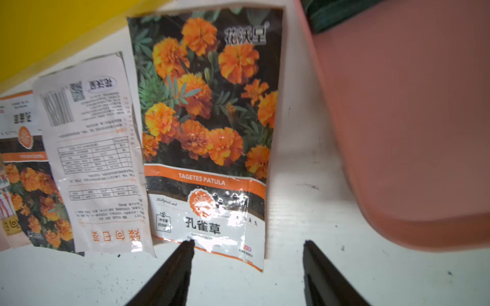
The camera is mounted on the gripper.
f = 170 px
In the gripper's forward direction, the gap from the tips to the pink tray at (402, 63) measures 4 cm.
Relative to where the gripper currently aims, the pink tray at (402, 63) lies 8 cm to the right and 9 cm up.
